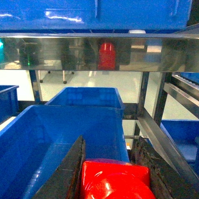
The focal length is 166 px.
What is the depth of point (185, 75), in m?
0.977
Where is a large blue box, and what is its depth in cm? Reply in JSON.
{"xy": [43, 141], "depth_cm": 66.0}
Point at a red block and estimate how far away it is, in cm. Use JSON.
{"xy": [115, 180], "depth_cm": 6.7}
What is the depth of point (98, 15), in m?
0.215
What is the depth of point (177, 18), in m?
0.207
